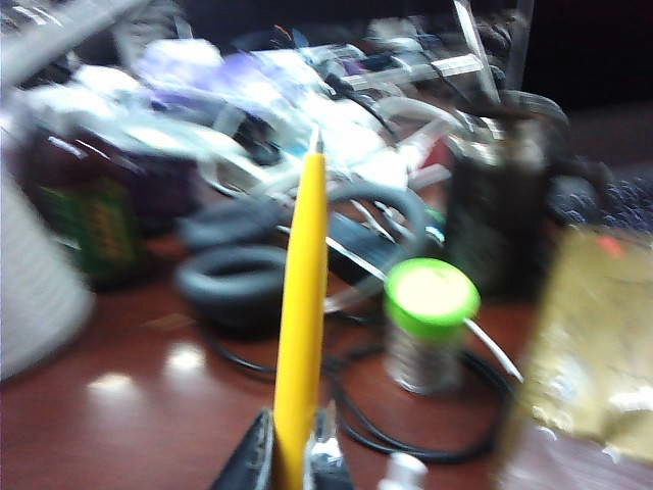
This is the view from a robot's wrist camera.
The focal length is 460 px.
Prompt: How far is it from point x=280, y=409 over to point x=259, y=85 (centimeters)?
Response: 81.1 cm.

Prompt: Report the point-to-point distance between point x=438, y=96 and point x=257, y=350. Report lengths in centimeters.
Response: 67.0 cm.

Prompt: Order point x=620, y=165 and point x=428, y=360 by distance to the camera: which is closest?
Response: Point x=428, y=360.

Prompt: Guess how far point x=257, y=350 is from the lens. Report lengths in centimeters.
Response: 36.4 cm.

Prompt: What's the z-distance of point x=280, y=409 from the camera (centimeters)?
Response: 9.3 cm.

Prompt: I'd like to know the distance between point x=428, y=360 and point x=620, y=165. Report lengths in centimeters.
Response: 30.3 cm.

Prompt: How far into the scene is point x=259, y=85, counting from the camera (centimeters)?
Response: 83.0 cm.

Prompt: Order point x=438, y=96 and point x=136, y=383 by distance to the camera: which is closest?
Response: Point x=136, y=383.

